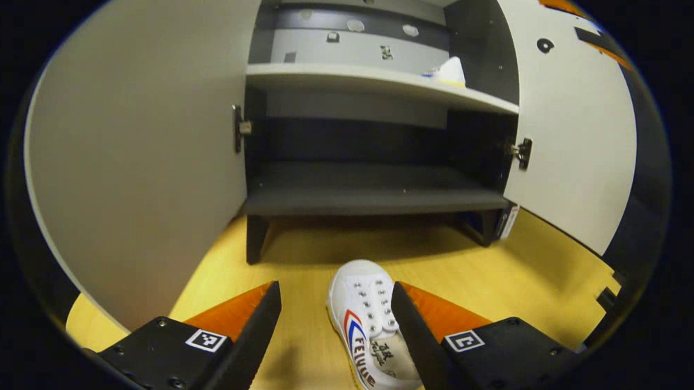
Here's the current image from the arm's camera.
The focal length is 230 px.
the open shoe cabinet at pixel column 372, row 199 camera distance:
31.3 centimetres
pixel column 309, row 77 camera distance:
25.6 centimetres
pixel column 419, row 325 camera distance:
9.1 centimetres
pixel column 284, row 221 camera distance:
46.0 centimetres
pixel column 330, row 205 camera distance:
28.8 centimetres
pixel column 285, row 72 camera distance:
22.2 centimetres
